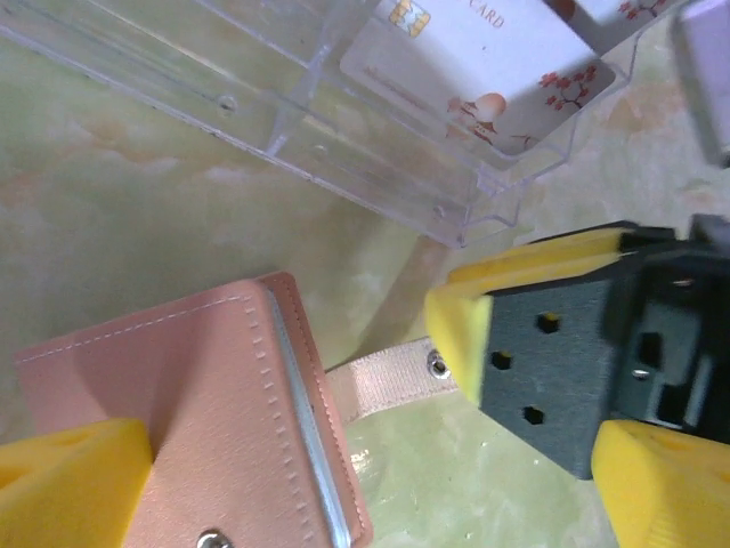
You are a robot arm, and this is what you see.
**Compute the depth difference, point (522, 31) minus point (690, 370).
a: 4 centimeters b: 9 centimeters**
a

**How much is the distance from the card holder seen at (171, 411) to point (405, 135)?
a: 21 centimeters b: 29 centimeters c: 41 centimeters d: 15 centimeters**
d

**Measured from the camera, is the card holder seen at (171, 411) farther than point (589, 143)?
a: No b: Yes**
a

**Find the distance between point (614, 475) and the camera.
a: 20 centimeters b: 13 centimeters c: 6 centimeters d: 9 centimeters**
d

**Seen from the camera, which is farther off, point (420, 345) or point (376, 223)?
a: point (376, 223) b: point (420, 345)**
a

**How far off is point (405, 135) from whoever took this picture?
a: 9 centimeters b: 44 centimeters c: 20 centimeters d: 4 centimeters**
c

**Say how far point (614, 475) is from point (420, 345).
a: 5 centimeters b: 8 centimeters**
b

